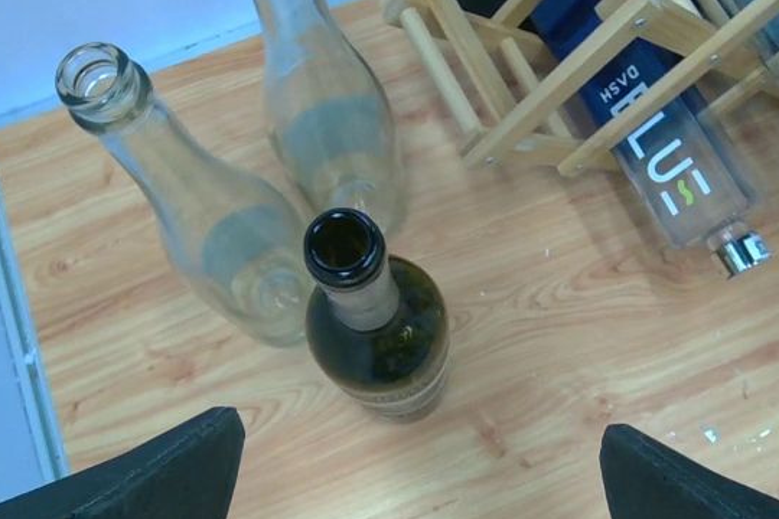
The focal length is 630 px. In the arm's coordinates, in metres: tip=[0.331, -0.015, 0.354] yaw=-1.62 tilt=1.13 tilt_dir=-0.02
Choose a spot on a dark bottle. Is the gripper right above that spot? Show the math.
Dark bottle: pixel (377, 316)
Spot straight below the gripper: (449, 483)
Error right in the picture ≈ -0.026 m
Error up in the picture ≈ 0.059 m
Picture right, in the arm's axes = (cos(yaw), sin(yaw)) = (cos(-1.62), sin(-1.62)) = (-0.049, -0.999)
Picture up, in the arm's axes = (-sin(yaw), cos(yaw)) = (0.999, -0.049)
Move = error right · picture right + error up · picture up = -0.026 · (-0.049, -0.999) + 0.059 · (0.999, -0.049) = (0.060, 0.023) m
Target = tip + move = (0.331, -0.015) + (0.060, 0.023) = (0.391, 0.008) m
Length of the move = √(0.060² + 0.023²) = 0.064 m
Lined up (within 0.02 m)? 0.064 ≥ 0.02, so no
